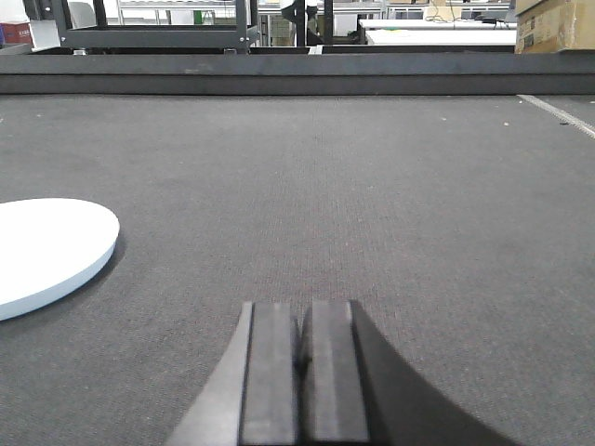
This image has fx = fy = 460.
Q1. what depth is pixel [209, 430] at
(in mm)
A1. 74

Q2. At what distance from the camera does the cardboard box located at [554, 23] appear? (in mm)
A2. 1032

Q3. does pixel [515, 292] sit closer to the lens than pixel [516, 340] does
A3. No.

